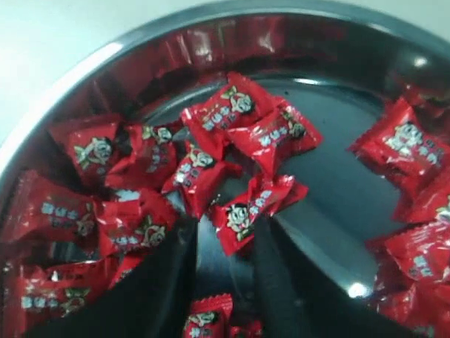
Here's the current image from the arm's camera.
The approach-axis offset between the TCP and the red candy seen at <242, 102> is 6 cm.
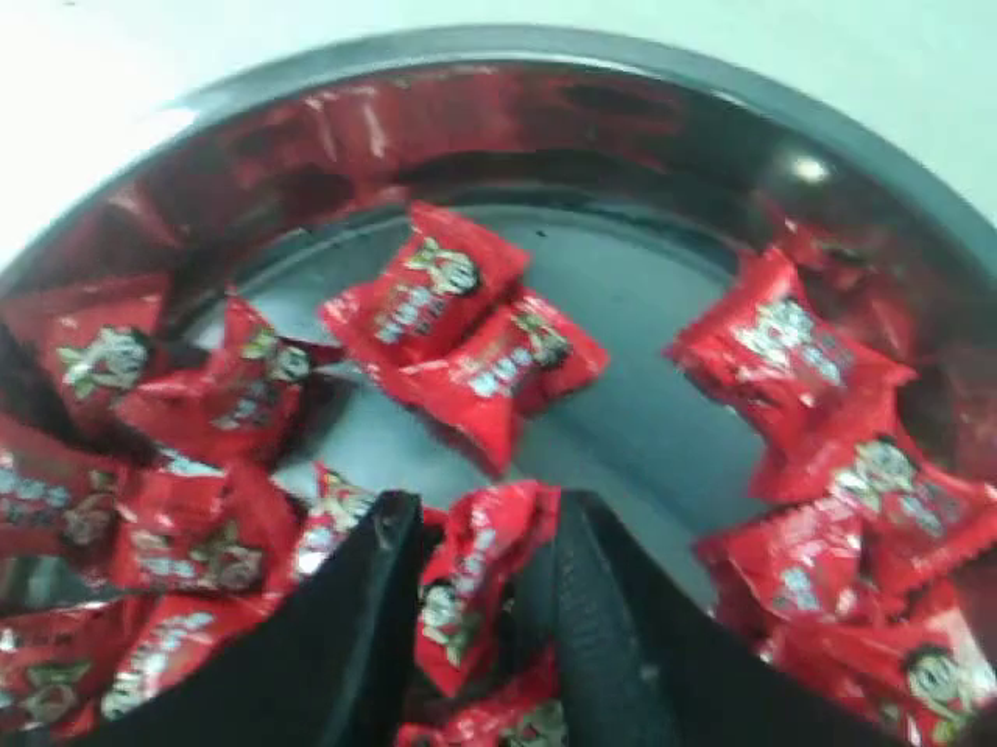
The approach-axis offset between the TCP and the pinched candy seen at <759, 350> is 5 cm.
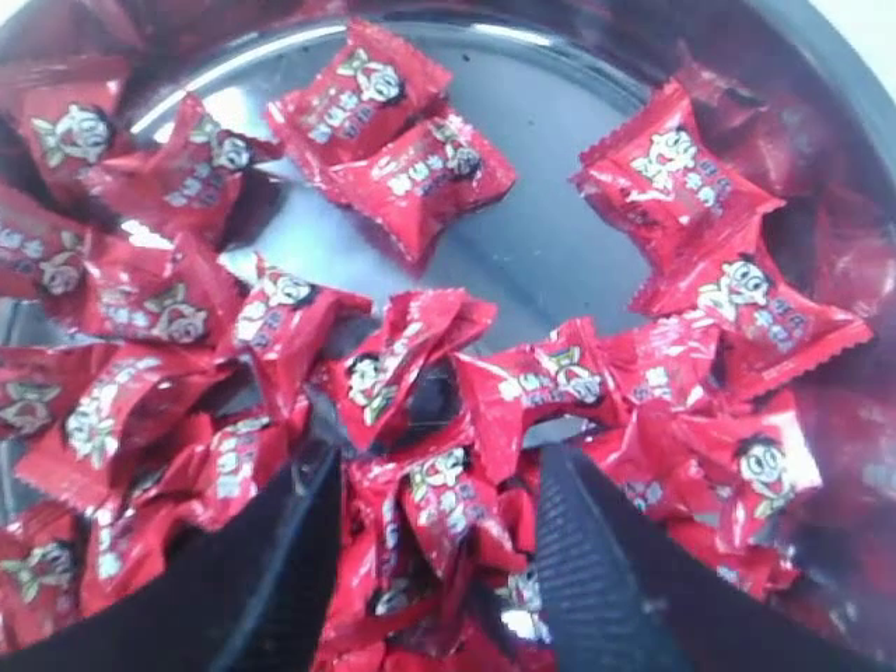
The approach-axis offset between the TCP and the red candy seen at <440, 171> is 6 cm.
